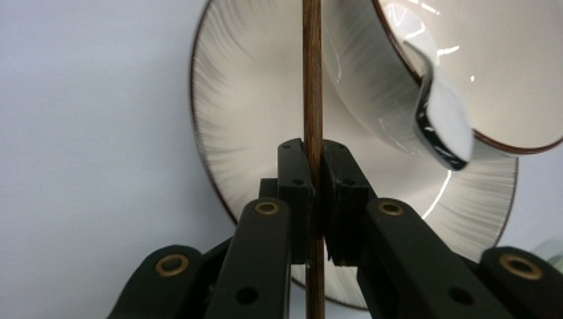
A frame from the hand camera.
Prompt: From the spot at (391, 91), how far is the spot at (57, 192), in inches? Roughly is fine.
Response: 5 in

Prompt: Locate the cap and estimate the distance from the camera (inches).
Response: I'd need a view that shows the cap, and this one doesn't.

Prompt: What's the as-the-crow-flies distance from the spot at (179, 81) to the thin brown chopstick seen at (312, 80), in inches? Roughly is fine.
Response: 3 in

Prompt: Tell me the distance from the viewpoint to the spot at (336, 169). [inches] Roughly is fine.
Response: 3 in

Prompt: Where along the depth axis is the white plate seen at (252, 113), counting from the camera, in inches? Roughly is fine.
Response: 5 in

